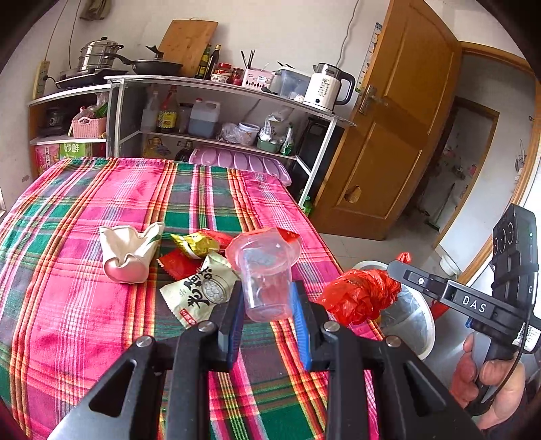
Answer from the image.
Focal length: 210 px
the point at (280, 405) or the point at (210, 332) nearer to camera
The point at (210, 332).

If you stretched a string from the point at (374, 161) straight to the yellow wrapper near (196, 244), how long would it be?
Approx. 47.8 inches.

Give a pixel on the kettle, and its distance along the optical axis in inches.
(328, 86), 28.6 inches

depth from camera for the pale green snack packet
Approx. 7.0 inches.

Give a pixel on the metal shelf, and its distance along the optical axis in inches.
(225, 88), 28.4 inches

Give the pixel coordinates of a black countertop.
No black countertop visible.

